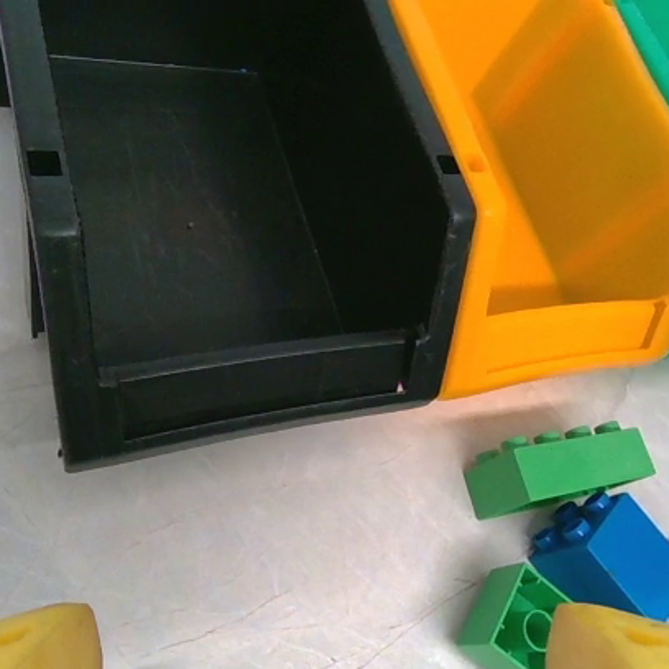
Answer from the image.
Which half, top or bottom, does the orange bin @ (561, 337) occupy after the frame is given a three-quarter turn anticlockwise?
bottom
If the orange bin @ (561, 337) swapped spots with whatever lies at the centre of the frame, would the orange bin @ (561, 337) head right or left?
left
